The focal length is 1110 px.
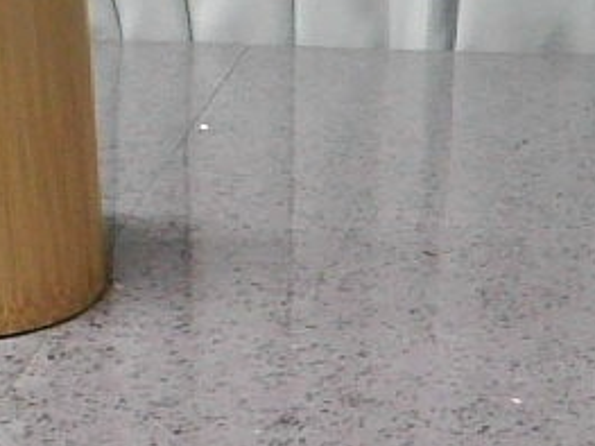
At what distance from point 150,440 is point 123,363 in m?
0.046

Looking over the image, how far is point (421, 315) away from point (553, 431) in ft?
0.262

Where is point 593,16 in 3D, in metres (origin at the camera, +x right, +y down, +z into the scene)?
(0.194, -0.134, 0.746)

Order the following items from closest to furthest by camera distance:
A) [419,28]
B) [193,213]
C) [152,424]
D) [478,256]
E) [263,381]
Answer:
[152,424] < [263,381] < [478,256] < [193,213] < [419,28]

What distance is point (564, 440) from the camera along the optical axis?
0.300 meters

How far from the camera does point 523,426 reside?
30.6 centimetres

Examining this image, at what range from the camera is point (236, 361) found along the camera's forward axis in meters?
0.341

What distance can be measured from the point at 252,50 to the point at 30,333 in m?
0.427

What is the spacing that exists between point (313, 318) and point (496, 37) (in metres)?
0.429

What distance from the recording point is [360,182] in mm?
503

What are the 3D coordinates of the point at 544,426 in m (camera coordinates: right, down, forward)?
(0.069, 0.057, 0.306)

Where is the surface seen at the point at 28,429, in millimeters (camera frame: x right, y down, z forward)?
(-74, 57, 304)

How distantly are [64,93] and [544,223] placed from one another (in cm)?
20.7

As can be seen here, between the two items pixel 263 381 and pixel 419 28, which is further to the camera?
pixel 419 28

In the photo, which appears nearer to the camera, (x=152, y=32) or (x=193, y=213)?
(x=193, y=213)

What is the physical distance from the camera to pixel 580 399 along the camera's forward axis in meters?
0.320

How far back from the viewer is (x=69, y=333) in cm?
35.9

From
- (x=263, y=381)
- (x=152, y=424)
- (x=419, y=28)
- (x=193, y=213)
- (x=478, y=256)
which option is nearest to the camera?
(x=152, y=424)

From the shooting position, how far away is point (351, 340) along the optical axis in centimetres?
35.5

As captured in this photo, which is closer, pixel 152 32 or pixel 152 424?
pixel 152 424

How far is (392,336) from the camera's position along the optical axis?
35.9 cm

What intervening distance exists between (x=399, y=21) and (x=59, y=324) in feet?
1.506

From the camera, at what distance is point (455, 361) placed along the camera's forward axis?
0.342 metres
